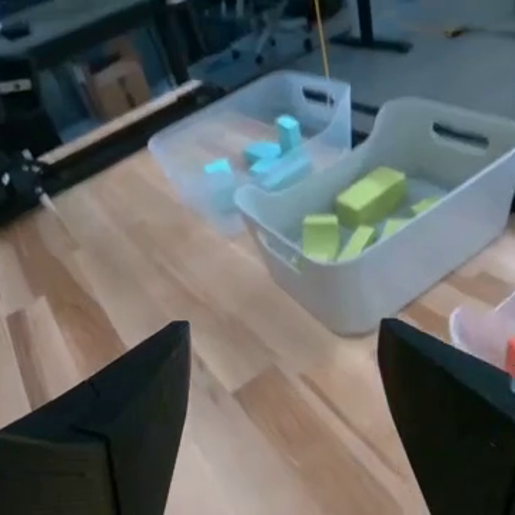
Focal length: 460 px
Could you estimate how far the light blue block at [286, 123] is from the fingertips of the gripper? Answer in a sentence.
Answer:
Right now, the light blue block at [286, 123] is 41.4 cm from the gripper tips.
